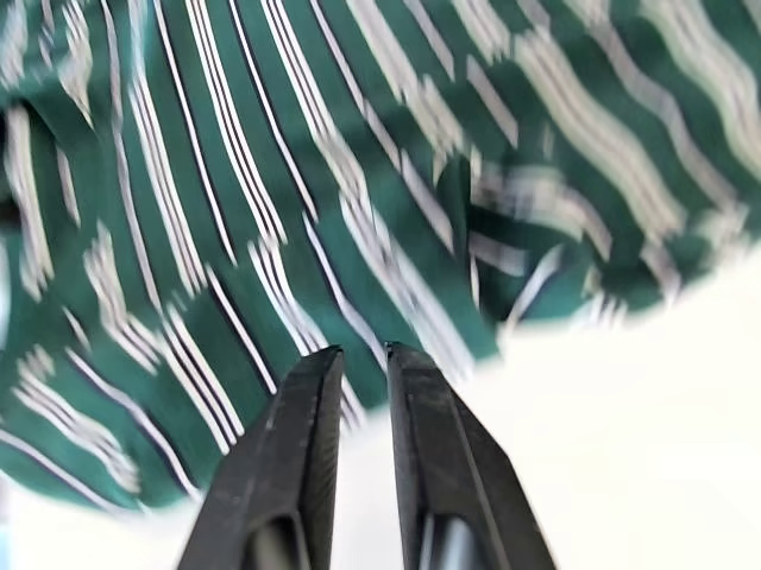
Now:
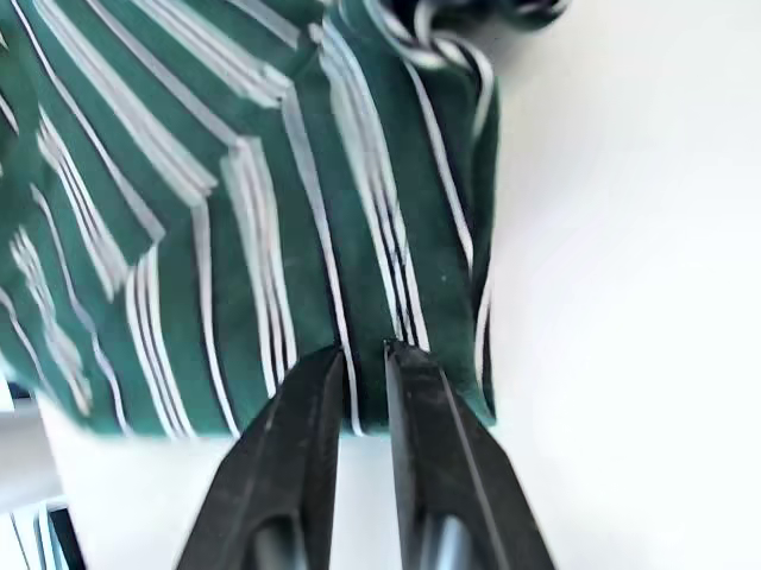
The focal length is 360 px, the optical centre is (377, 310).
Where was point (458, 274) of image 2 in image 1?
moved
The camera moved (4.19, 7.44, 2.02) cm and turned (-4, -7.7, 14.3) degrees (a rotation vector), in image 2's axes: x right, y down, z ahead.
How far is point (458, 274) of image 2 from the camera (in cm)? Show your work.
Match in image 1: it moved, so can't triangulate
Estimated depth ≈ 9.3 cm
